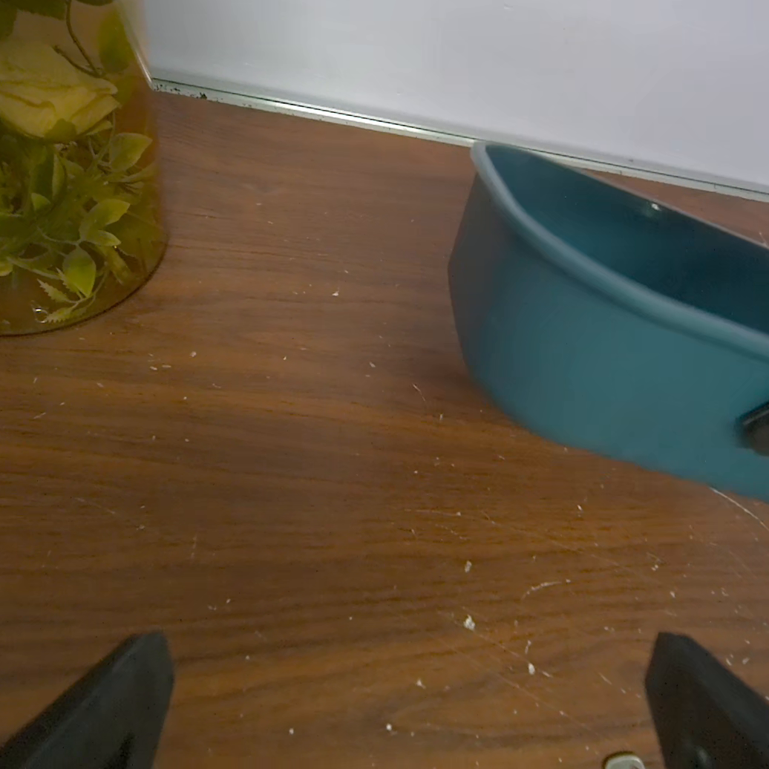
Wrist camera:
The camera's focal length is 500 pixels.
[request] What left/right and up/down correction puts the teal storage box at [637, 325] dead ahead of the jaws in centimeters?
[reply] right: 7.2, up: 2.9
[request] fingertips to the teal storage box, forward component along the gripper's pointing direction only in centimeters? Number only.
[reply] 7.5
